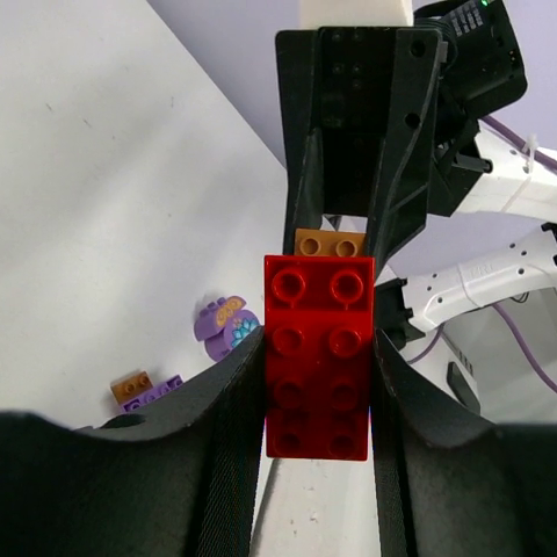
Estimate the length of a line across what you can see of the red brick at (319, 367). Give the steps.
True size ≈ 6.1 cm
Endpoints: (319, 257), (319, 458)
Size in the image = 458 − 257 = 201 px
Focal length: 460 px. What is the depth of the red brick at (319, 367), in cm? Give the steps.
Distance from the camera = focal length × true size ÷ size in the image = 460 × 6.1 ÷ 201 = 14.0 cm
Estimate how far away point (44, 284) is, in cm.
37.3
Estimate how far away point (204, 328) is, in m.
0.478
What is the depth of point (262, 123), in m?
0.759
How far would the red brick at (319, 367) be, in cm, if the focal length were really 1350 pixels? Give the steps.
Distance from the camera = focal length × true size ÷ size in the image = 1350 × 6.1 ÷ 201 = 41.0 cm
